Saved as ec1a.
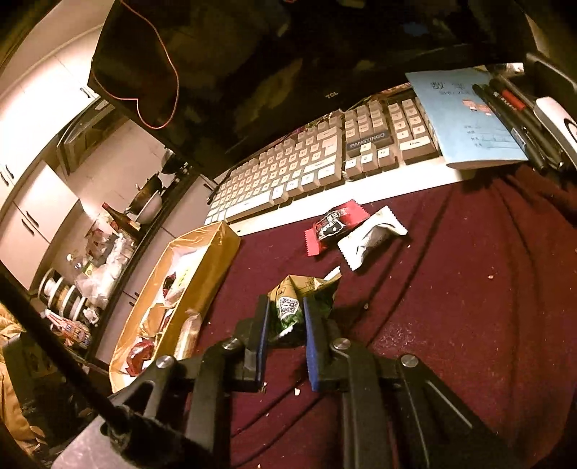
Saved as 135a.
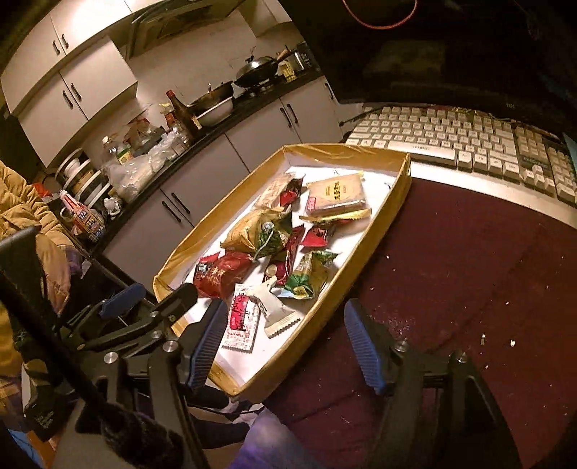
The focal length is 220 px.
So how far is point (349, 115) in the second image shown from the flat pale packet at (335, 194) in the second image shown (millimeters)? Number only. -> 1453
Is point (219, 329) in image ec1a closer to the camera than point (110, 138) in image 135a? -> yes
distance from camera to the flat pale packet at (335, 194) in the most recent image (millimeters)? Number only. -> 246
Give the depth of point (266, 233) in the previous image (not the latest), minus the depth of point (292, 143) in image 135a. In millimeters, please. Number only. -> -870
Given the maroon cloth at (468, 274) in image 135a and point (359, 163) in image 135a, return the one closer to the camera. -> maroon cloth at (468, 274) in image 135a
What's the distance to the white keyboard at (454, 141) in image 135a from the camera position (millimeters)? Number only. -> 218
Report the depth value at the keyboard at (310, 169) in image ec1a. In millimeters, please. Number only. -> 254
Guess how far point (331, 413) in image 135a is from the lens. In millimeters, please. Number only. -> 129
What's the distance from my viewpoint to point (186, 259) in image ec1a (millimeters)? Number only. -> 418
